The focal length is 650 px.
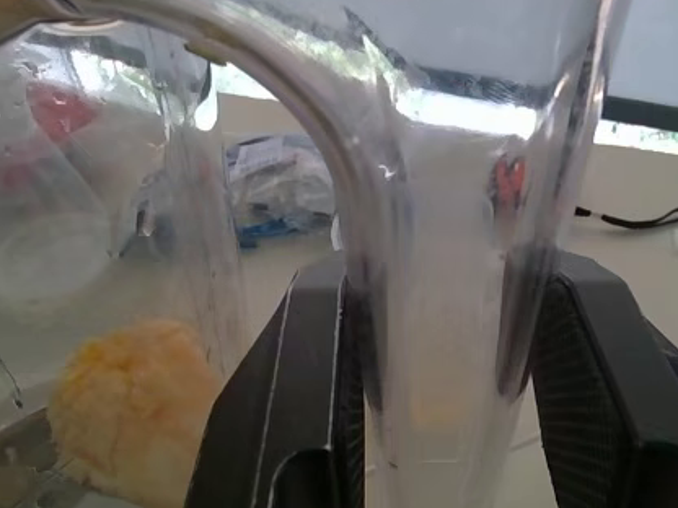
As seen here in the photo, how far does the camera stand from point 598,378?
0.07 metres

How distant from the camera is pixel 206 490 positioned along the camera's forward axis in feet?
0.20

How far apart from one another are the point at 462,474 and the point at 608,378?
3.9 cm

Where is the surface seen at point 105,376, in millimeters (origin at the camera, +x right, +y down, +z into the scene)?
(-61, 32, 173)

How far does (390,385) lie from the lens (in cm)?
8.2

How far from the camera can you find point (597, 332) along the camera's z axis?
2.68 inches

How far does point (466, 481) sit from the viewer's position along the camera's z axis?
0.10 meters

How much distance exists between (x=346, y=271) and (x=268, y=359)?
0.053 feet

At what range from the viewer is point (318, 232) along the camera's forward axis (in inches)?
19.16

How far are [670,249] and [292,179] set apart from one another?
0.28 meters

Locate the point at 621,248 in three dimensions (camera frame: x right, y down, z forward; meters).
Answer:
(0.208, -0.004, 0.466)

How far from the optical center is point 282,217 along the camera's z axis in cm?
48.3

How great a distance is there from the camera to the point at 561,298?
0.07 m

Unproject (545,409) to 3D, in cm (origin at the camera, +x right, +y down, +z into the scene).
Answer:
(2.6, 1.9, 8.0)

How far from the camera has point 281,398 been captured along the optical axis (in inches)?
2.54
